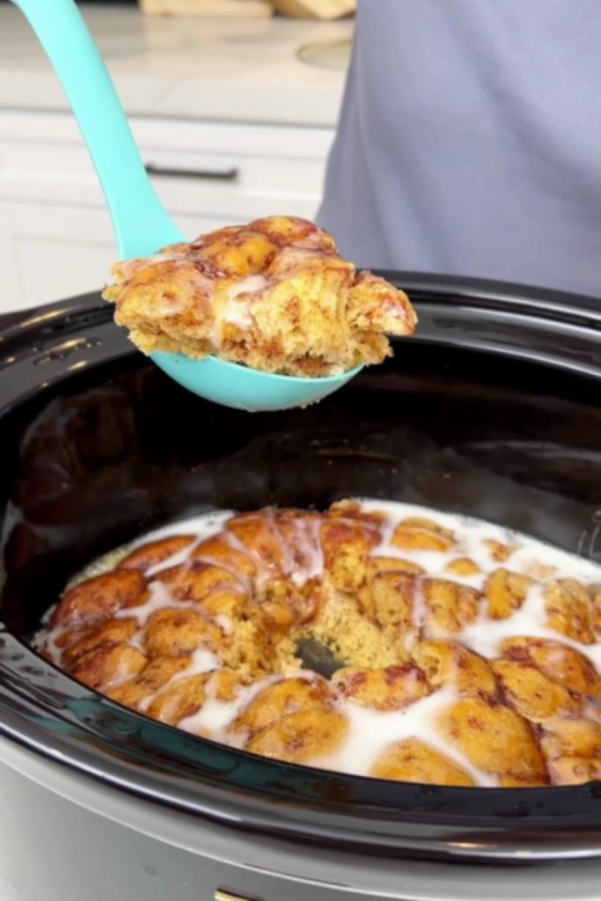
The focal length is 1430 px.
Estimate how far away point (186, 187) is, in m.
2.152
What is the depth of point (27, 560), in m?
1.173
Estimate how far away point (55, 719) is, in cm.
81.2
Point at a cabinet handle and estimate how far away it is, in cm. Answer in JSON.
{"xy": [193, 173], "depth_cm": 213.4}
